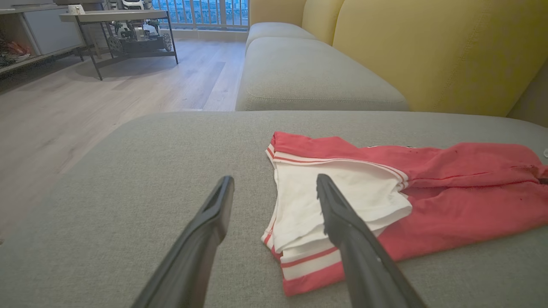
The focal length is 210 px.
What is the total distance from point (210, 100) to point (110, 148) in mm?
1169

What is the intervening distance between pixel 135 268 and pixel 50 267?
3.26 inches

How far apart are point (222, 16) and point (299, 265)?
3.978 metres

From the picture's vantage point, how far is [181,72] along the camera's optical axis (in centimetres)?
186.6

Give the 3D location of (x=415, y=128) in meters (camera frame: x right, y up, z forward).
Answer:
(0.270, 0.065, 0.394)

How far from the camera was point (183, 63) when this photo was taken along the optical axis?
6.945 feet

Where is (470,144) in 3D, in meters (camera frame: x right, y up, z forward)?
(0.287, 0.027, 0.295)

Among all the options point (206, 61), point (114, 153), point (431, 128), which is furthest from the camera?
point (206, 61)

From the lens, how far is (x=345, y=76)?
750mm

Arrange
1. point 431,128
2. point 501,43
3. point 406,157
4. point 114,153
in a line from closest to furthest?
point 406,157 < point 114,153 < point 431,128 < point 501,43

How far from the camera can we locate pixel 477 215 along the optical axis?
220mm

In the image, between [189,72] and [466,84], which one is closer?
[466,84]

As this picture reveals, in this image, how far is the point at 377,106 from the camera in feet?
2.140

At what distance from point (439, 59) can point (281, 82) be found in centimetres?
48.4

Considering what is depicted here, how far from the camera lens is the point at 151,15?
1.735m

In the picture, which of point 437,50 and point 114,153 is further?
point 437,50

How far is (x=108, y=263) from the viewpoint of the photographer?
7.18 inches

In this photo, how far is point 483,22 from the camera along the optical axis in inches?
20.02

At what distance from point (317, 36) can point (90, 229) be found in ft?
6.660

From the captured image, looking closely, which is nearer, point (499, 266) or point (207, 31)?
point (499, 266)

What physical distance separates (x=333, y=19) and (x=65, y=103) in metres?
1.907

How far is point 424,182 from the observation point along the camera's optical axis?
238 millimetres

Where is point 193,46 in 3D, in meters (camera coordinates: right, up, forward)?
(-1.087, 1.563, 2.765)
